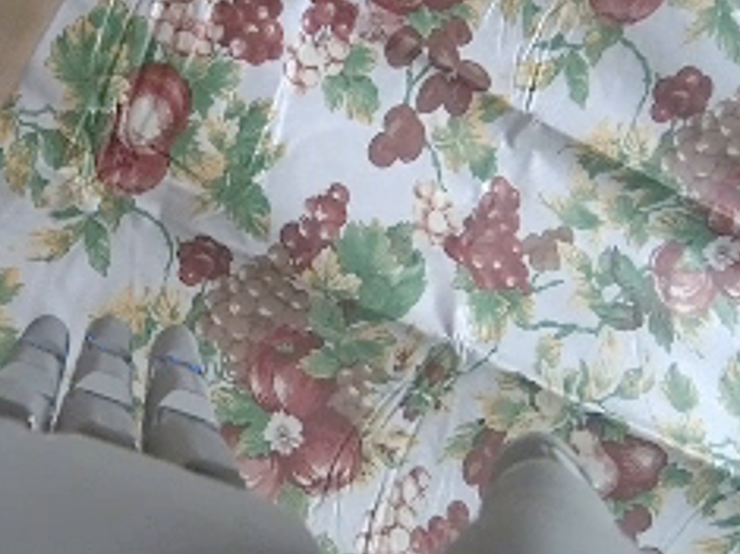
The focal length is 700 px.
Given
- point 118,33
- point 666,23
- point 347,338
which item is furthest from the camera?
point 666,23

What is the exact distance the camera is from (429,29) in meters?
0.589

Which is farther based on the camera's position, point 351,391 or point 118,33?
point 351,391

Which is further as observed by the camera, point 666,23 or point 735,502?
point 735,502

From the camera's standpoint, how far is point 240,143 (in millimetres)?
523

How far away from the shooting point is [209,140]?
20.27 inches

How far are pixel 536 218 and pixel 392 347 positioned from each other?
0.170 meters

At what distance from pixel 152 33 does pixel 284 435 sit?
0.310 m

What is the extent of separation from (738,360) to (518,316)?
0.709 feet

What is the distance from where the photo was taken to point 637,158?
64.5 centimetres

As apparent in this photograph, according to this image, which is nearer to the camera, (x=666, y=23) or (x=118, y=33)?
(x=118, y=33)

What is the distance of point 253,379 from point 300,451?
0.066 meters

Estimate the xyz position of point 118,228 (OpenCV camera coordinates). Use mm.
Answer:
(-199, -35, 520)

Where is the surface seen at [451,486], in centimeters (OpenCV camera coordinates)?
(6.1, 16.2, 61.2)

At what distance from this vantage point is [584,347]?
631 mm

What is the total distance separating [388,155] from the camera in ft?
1.905

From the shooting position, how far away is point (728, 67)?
0.637 metres

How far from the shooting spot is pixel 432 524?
0.603m

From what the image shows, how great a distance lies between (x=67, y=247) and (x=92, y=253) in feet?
0.065

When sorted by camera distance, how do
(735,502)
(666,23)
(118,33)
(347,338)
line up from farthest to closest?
(735,502)
(666,23)
(347,338)
(118,33)

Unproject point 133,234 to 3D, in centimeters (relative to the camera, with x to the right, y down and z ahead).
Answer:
(-18.8, -3.1, 52.5)

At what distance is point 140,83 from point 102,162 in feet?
0.202

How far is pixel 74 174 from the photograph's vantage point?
0.497m
